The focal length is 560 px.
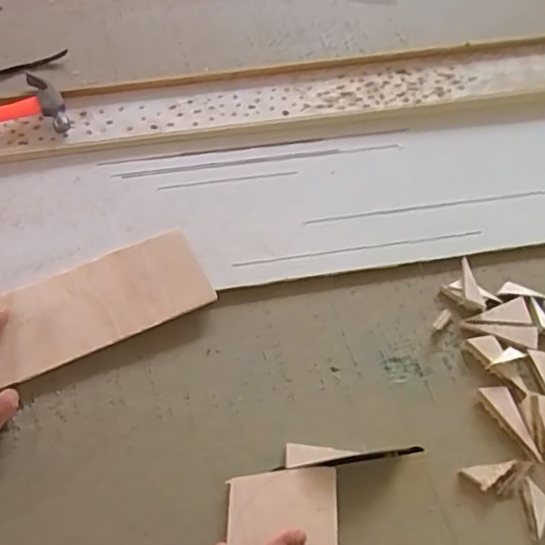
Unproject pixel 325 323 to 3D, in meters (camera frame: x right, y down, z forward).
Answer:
(0.050, 0.056, 0.678)

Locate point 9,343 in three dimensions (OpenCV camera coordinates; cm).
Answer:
(-28.4, 7.8, 55.5)

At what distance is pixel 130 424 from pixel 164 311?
0.125 m

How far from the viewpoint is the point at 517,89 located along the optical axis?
0.881m

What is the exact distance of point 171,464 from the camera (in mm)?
561

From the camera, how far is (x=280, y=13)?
88.3 cm

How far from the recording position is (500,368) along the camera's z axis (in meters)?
0.683

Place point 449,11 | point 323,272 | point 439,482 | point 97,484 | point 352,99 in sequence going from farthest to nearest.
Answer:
point 449,11 → point 352,99 → point 323,272 → point 439,482 → point 97,484

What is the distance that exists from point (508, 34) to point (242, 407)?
0.718m

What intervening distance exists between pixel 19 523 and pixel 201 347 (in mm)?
257

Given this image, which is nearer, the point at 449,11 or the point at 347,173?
the point at 347,173

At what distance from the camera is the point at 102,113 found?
28.42 inches

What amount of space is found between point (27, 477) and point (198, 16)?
0.700m

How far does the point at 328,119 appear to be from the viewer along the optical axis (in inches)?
31.22

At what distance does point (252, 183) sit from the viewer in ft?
2.392

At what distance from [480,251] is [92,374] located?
48.4 centimetres

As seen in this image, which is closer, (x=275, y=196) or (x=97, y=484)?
(x=97, y=484)

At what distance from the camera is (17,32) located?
759 mm

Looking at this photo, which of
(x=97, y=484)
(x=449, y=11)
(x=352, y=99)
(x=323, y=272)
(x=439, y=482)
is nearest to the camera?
(x=97, y=484)

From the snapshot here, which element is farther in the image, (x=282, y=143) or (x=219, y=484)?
(x=282, y=143)

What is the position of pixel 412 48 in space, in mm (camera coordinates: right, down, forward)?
(185, -324, 868)

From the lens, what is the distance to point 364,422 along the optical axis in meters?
0.634
